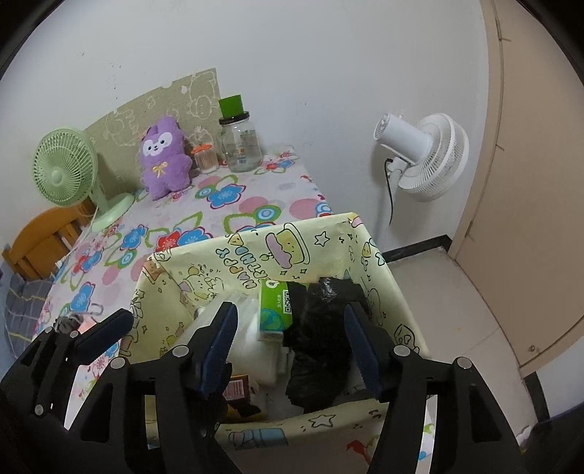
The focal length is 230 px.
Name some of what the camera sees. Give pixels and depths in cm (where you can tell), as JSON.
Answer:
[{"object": "white fan", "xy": [423, 157], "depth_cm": 50.5}, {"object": "crinkly black bag", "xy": [321, 328], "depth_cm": 14.6}, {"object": "green tissue pack", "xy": [273, 310], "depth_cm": 18.1}, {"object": "yellow cartoon box", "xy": [256, 251], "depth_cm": 19.2}, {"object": "soft clear plastic pack", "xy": [252, 328]}, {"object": "brown packet", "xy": [236, 390], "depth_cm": 12.8}]

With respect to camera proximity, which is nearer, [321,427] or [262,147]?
[321,427]

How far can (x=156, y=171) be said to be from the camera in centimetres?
46.1

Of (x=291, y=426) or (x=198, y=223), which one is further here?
(x=198, y=223)

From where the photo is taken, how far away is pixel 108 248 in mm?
387

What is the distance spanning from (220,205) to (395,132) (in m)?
0.467

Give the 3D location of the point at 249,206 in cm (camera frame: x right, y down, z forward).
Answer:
(-7.3, -7.8, 39.5)

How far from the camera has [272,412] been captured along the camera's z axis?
15.4 cm

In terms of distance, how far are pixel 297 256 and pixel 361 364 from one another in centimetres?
12.6

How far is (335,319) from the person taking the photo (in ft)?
0.470

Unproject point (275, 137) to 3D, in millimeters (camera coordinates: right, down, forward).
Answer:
(-43, -331, 603)

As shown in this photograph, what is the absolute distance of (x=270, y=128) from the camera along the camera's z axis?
0.581m

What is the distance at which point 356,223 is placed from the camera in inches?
6.96

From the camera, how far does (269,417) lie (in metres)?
0.150

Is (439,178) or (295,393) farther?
(439,178)

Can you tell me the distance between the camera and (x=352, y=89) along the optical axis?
0.526 metres

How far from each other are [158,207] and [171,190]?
6.5cm

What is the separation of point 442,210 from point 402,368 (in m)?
1.170
